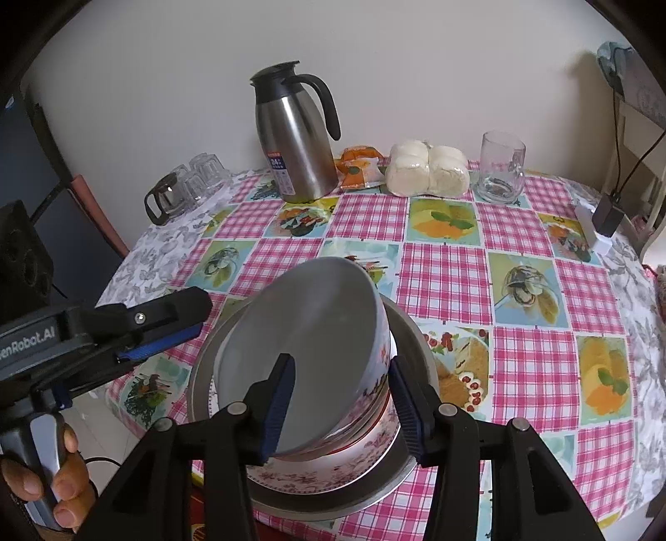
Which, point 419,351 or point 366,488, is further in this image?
point 419,351

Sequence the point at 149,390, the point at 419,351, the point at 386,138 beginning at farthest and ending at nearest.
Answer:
the point at 386,138 > the point at 149,390 > the point at 419,351

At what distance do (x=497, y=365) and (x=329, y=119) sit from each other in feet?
1.369

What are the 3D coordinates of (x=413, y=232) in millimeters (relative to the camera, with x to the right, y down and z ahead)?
(114, -93, 368)

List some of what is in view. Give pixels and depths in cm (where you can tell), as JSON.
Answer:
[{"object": "metal pan", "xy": [421, 358], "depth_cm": 20.7}, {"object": "bowl", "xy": [300, 358]}, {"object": "floral plate", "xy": [316, 475], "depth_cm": 17.3}]

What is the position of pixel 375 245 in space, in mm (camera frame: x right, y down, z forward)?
(55, -70, 367)

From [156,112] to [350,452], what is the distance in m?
0.988

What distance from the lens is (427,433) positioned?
0.068m

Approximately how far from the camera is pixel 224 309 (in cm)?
35.4

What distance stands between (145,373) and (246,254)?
10.58 inches

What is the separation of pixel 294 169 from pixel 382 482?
0.467 m

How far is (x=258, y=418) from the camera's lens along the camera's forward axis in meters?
0.073

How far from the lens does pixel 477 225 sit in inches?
13.66

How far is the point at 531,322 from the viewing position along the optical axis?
0.803 ft

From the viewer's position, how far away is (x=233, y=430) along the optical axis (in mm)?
65

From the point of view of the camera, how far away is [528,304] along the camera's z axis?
0.258 meters

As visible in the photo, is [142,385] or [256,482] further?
[142,385]

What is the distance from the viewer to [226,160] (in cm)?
64.9
